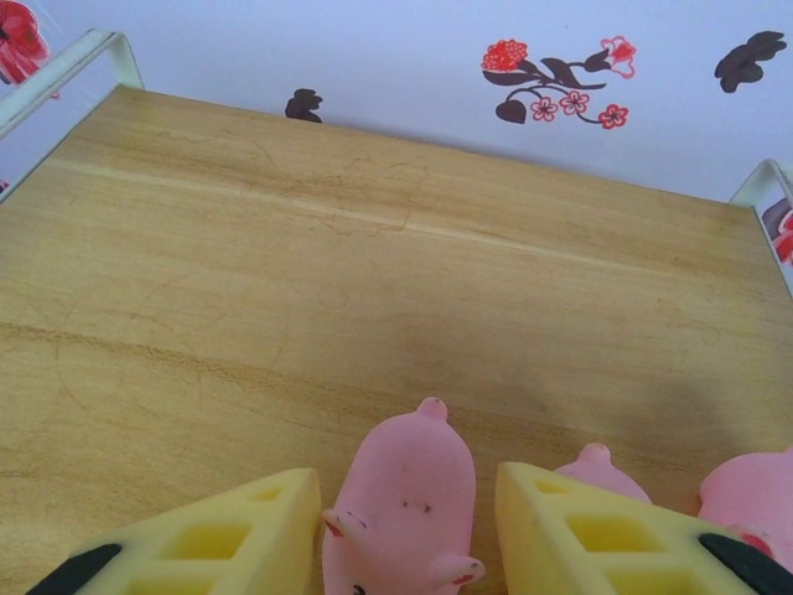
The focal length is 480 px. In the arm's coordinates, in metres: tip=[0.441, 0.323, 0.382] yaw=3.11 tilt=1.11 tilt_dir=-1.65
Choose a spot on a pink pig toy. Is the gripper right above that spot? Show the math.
Pink pig toy: pixel (400, 520)
Where the gripper would land: (408, 487)
Offset right in the image ≈ -0.002 m
Offset up in the image ≈ -0.006 m
Image right, in the arm's axes = (cos(yaw), sin(yaw)) = (cos(3.11), sin(3.11)) = (-1.000, 0.032)
Image up, in the arm's axes = (-sin(yaw), cos(yaw)) = (-0.032, -1.000)
Move = offset right × image right + offset up × image up = -0.002 × (-1.000, 0.032) + (-0.006) × (-0.032, -1.000) = (0.002, 0.006) m
New position = tip + move = (0.441, 0.323) + (0.002, 0.006) = (0.443, 0.329) m
Length of the move = √(0.002² + 0.006²) = 0.006 m
Lined up (within 0.02 m)? 0.006 < 0.02, so yes
